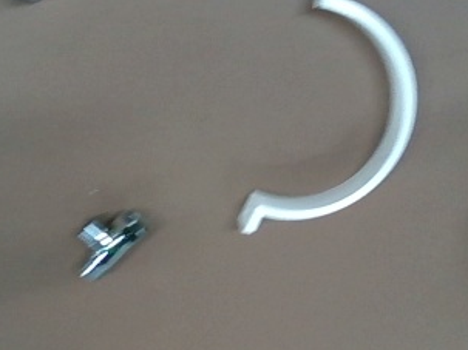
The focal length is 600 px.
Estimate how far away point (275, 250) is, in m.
0.467
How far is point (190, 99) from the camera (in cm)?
43.0
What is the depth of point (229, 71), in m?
0.425
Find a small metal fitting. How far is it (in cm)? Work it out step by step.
Position in the image: (108, 239)
Edge pixels: (88, 223), (120, 256)
Size in pixels = sqrt((120 - 88)**2 + (256 - 223)**2) = 46 px
Physical size ~ 3.5 cm
Depth = focal length * physical size / size in pixels = 600 * 3.5 / 46 = 45.7 cm
